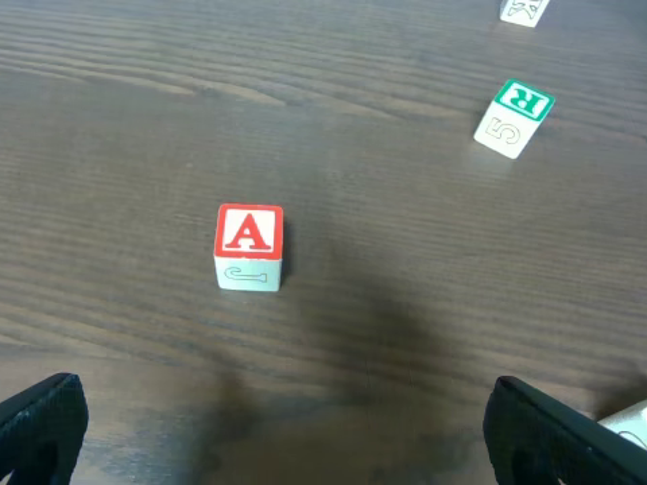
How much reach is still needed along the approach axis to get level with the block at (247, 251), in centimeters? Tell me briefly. Measured along the approach axis, the fingertips are short of the block at (247, 251) by 10.1cm.
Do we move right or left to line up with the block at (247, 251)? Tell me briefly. The block at (247, 251) is positioned to the gripper's left.
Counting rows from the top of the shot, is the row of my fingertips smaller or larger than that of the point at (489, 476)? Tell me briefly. The row number is smaller for the fingertips.
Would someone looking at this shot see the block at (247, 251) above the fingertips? Yes.
